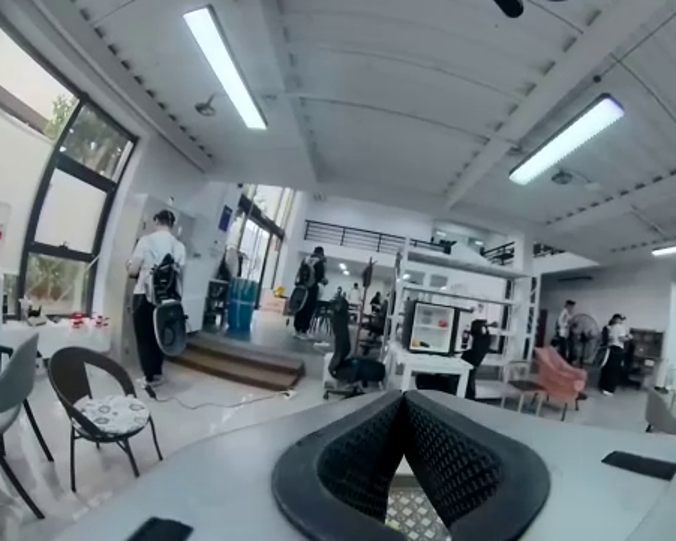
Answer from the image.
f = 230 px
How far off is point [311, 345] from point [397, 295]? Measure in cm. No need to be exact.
182 cm
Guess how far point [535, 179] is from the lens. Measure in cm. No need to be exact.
190 cm
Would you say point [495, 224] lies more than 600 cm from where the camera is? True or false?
False
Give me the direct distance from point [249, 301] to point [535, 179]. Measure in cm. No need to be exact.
463 cm
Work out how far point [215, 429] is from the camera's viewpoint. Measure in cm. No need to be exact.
147 cm
